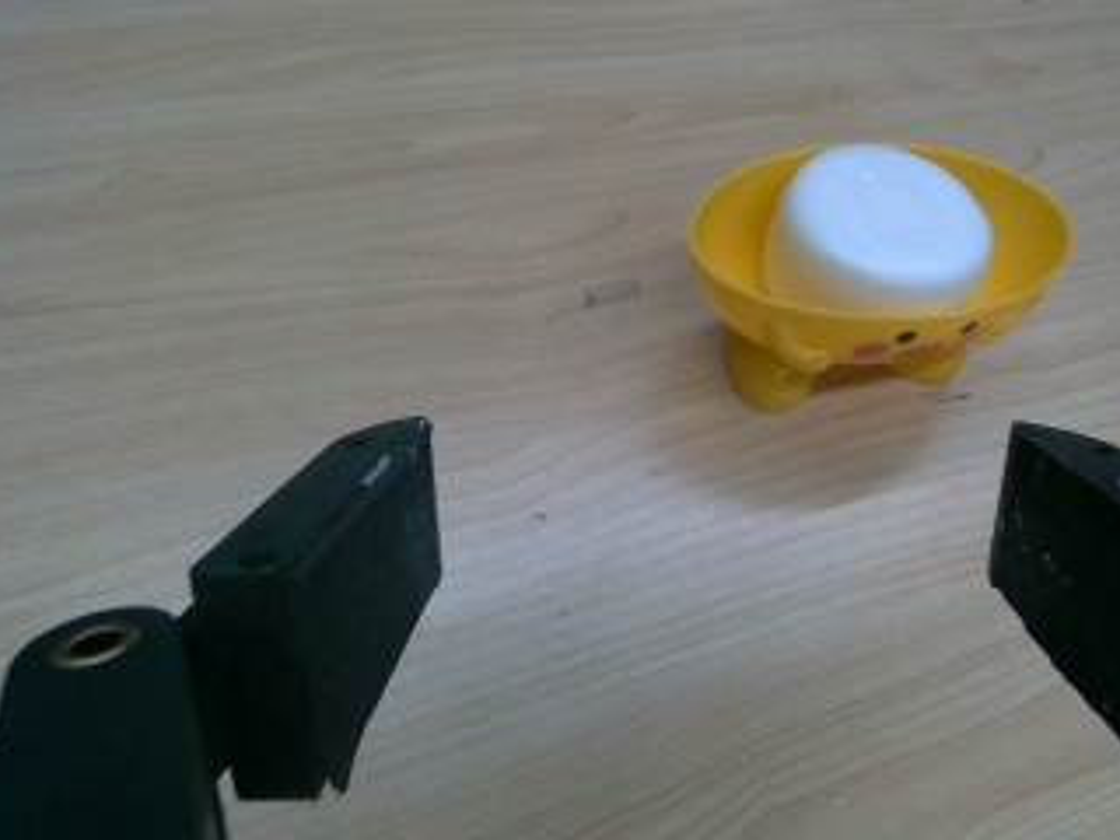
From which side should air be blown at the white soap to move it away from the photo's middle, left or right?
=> left
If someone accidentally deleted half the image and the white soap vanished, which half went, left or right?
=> right
